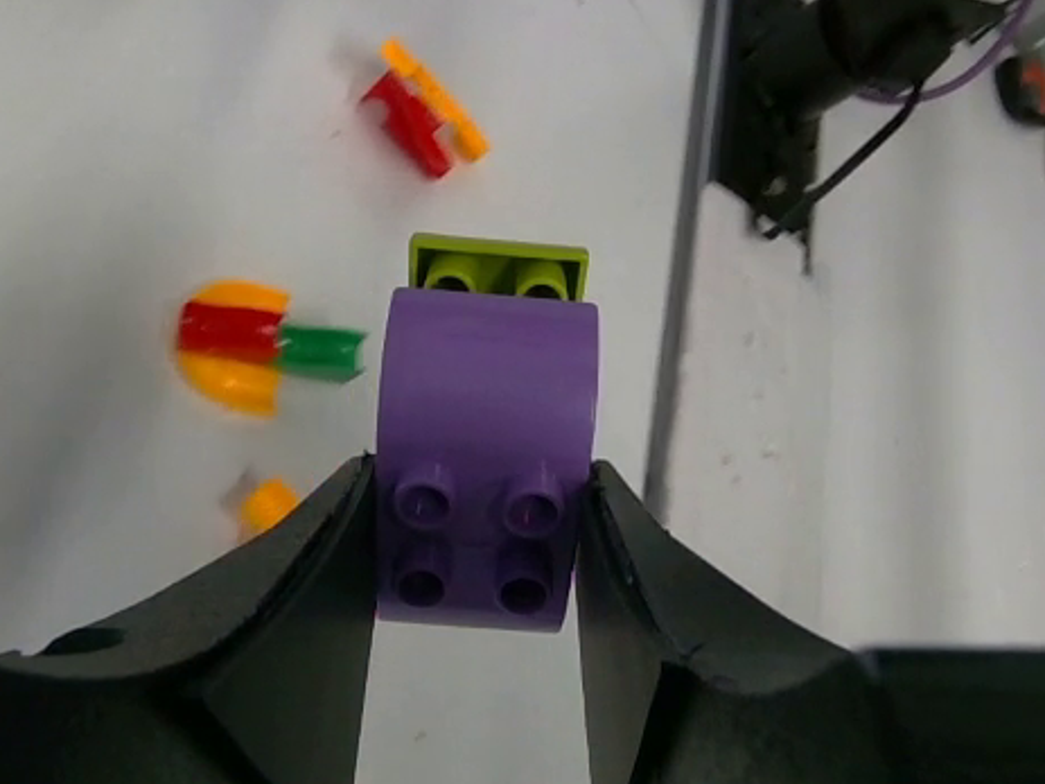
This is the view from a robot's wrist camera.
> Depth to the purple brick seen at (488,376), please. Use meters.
0.128 m
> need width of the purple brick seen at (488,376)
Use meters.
0.031 m
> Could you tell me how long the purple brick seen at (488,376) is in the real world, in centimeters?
5.3 cm
